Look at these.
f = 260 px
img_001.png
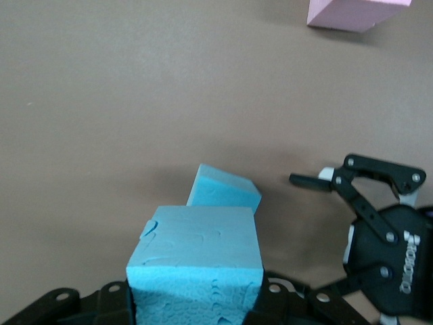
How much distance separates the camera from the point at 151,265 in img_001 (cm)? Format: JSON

{"value_cm": 12}

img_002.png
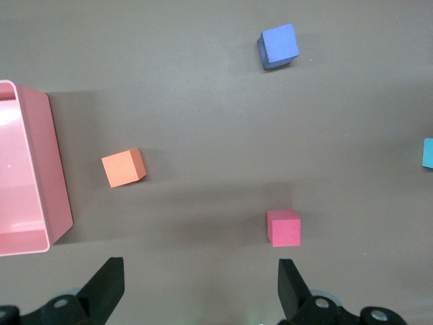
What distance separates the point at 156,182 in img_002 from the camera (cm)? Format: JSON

{"value_cm": 58}

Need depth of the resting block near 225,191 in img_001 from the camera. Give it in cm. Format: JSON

{"value_cm": 21}

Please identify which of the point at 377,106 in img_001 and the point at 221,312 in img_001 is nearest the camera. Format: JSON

{"value": "point at 221,312 in img_001"}

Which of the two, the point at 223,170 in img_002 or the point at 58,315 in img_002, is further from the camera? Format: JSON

{"value": "point at 223,170 in img_002"}

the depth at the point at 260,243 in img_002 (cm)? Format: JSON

{"value_cm": 61}

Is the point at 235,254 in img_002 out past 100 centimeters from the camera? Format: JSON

{"value": false}

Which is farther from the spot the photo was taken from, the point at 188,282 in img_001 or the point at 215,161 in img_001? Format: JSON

{"value": "point at 215,161 in img_001"}

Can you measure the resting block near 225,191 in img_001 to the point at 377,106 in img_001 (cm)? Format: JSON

{"value_cm": 20}

